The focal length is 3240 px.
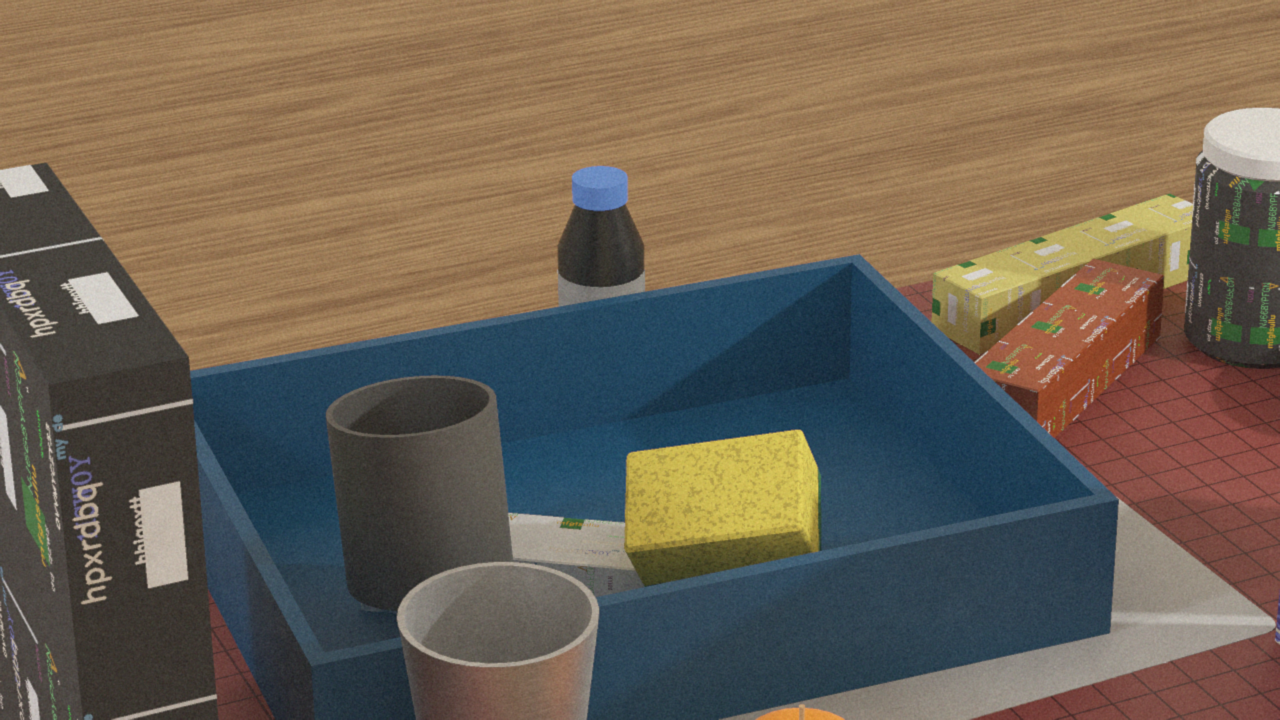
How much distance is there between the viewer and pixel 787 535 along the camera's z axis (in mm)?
1519

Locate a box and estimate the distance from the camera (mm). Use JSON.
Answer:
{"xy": [1050, 261], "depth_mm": 1881}

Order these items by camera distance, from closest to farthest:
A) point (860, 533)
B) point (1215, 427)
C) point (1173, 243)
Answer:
1. point (860, 533)
2. point (1215, 427)
3. point (1173, 243)

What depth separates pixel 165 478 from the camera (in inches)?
48.21

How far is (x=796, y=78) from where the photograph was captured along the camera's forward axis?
439.4 centimetres

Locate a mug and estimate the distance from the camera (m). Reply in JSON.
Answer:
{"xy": [417, 483], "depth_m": 1.490}

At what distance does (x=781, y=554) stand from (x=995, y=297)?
0.364 meters

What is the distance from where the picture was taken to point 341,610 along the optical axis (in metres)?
1.606

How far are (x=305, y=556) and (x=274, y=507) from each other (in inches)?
2.18

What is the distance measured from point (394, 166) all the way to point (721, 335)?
94.35 inches

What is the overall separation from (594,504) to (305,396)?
16.2 cm

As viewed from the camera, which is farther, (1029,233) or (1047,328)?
(1029,233)

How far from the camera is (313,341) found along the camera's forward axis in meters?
3.694

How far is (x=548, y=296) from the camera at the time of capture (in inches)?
149.36

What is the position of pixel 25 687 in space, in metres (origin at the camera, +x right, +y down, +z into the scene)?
(-0.257, 0.137, 1.358)

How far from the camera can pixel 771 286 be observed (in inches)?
70.07

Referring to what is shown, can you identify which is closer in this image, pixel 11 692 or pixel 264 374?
pixel 11 692

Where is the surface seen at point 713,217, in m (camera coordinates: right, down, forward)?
(0.090, -0.175, 3.989)

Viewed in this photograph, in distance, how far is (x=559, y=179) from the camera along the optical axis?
4098mm
